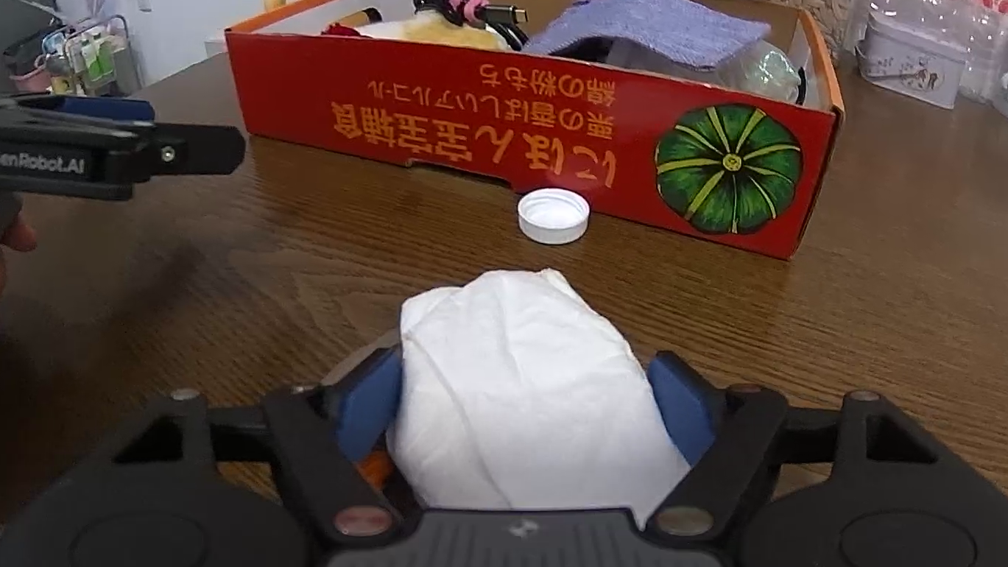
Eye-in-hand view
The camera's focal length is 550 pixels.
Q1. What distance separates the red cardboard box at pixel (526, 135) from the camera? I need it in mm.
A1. Maybe 236 mm.

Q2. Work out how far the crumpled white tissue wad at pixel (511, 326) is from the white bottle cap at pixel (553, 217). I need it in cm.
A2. It's about 8.5 cm.

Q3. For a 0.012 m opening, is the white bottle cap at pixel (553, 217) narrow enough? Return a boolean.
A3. false

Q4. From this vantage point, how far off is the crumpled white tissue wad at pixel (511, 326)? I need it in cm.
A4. It's about 15.0 cm away.

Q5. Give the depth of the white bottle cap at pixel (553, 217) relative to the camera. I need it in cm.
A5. Approximately 22.8 cm.

